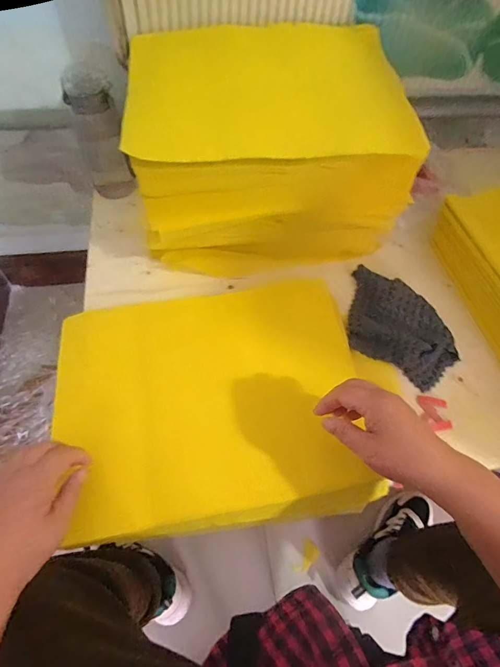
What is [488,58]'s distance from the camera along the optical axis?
70.4 cm

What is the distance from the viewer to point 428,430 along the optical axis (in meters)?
0.340

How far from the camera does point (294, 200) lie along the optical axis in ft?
1.673

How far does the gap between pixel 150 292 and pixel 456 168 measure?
2.264 ft

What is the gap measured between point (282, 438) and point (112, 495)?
7.47 inches

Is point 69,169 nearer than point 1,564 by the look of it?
No

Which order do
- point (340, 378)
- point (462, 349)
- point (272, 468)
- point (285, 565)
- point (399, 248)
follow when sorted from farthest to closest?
point (285, 565)
point (399, 248)
point (462, 349)
point (340, 378)
point (272, 468)

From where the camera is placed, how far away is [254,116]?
1.576ft

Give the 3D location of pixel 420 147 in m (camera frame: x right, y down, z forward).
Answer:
(0.209, -0.228, 0.464)

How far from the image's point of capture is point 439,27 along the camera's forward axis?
63.0 centimetres

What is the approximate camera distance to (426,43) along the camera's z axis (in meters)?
0.645

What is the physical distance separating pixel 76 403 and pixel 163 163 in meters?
0.292

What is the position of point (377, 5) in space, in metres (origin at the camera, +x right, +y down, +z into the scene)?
(0.196, -0.503, 0.580)

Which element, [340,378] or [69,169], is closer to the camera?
[340,378]

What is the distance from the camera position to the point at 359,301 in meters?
0.578

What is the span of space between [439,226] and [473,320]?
16.8 centimetres

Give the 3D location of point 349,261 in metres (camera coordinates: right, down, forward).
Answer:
(0.166, -0.120, 0.630)

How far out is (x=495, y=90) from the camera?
734mm

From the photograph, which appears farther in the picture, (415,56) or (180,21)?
(415,56)

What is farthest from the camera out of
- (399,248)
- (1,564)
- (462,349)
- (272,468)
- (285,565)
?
(285,565)

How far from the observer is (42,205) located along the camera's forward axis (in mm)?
890

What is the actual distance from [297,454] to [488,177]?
0.746m

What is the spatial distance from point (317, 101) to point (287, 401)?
15.43 inches
